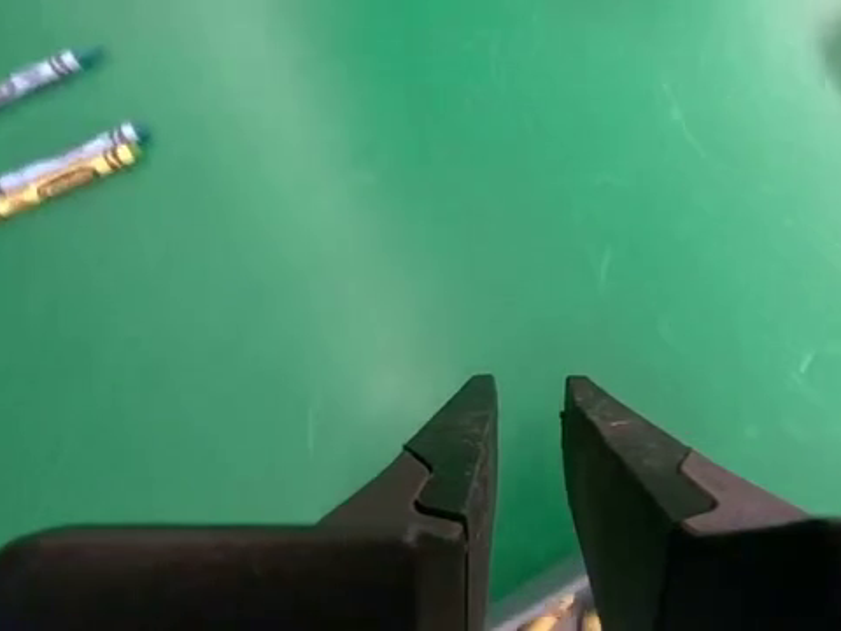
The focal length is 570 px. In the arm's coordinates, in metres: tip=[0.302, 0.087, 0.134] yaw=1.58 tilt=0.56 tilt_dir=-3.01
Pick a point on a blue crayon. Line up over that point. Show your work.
Blue crayon: pixel (65, 62)
Spot straight below the gripper: (532, 419)
Error right in the picture ≈ -0.226 m
Error up in the picture ≈ 0.172 m
Picture right, in the arm's axes = (cos(yaw), sin(yaw)) = (cos(1.58), sin(1.58)) = (-0.009, 1.000)
Picture up, in the arm's axes = (-sin(yaw), cos(yaw)) = (-1.000, -0.009)
Move = error right × picture right + error up × picture up = -0.226 × (-0.009, 1.000) + 0.172 × (-1.000, -0.009) = (-0.170, -0.228) m
Target = tip + move = (0.302, 0.087) + (-0.170, -0.228) = (0.132, -0.141) m
Distance to move = √((-0.170)² + (-0.228)²) = 0.284 m
Lined up before the move (within 0.02 m)? 0.284 ≥ 0.02, so no
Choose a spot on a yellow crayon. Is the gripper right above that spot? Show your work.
Yellow crayon: pixel (116, 158)
Spot straight below the gripper: (532, 419)
Error right in the picture ≈ -0.194 m
Error up in the picture ≈ 0.121 m
Picture right, in the arm's axes = (cos(yaw), sin(yaw)) = (cos(1.58), sin(1.58)) = (-0.009, 1.000)
Picture up, in the arm's axes = (-sin(yaw), cos(yaw)) = (-1.000, -0.009)
Move = error right × picture right + error up × picture up = -0.194 × (-0.009, 1.000) + 0.121 × (-1.000, -0.009) = (-0.119, -0.195) m
Target = tip + move = (0.302, 0.087) + (-0.119, -0.195) = (0.183, -0.108) m
Distance to move = √((-0.119)² + (-0.195)²) = 0.228 m
Lined up (within 0.02 m)? 0.228 ≥ 0.02, so no
